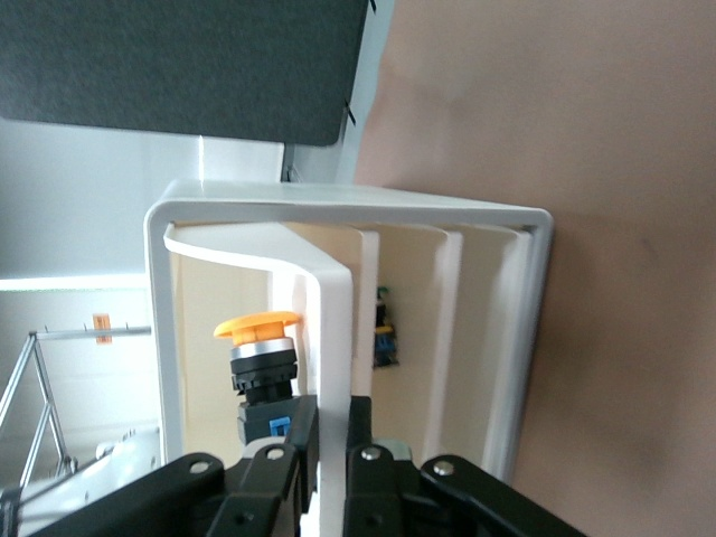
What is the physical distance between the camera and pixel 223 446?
0.304 metres

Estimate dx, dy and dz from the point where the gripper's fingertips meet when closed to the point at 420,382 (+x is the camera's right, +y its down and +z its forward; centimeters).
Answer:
(6.0, 3.1, 20.6)

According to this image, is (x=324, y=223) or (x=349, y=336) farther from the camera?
(x=324, y=223)

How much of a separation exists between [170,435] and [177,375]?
0.039 meters

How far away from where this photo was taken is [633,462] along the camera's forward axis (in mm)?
288

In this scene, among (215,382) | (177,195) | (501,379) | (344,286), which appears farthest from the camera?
(501,379)

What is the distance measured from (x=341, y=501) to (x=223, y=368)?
165 millimetres

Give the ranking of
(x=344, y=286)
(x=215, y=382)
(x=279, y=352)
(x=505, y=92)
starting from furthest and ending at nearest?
(x=505, y=92) > (x=215, y=382) > (x=279, y=352) > (x=344, y=286)

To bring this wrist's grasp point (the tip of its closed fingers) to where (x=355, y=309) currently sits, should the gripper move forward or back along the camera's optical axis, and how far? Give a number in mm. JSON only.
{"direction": "forward", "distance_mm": 139}

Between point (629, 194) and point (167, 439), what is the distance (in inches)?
13.29

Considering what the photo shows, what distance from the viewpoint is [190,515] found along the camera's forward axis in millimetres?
106

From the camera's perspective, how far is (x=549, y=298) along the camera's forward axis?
354 millimetres

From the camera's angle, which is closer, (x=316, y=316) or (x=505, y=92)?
(x=316, y=316)

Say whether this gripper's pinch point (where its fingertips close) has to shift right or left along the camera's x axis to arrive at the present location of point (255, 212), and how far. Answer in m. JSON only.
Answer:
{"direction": "left", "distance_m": 0.051}

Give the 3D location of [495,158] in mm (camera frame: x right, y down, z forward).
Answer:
(128, -110, 414)

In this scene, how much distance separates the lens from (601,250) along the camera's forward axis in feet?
1.015

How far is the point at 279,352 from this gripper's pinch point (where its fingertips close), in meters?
0.044

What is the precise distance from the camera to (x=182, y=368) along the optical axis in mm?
274

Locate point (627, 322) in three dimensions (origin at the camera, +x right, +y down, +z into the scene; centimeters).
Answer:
(18.0, 3.4, 29.2)

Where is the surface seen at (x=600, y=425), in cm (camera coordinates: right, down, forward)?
(17.3, 11.0, 31.1)

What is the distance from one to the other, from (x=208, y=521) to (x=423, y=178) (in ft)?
1.574

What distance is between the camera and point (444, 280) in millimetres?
328

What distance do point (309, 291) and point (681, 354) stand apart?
0.240m

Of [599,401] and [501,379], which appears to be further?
[501,379]

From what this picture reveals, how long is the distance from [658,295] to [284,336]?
235mm

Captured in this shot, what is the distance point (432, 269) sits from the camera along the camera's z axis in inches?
13.58

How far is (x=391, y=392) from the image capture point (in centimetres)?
42.5
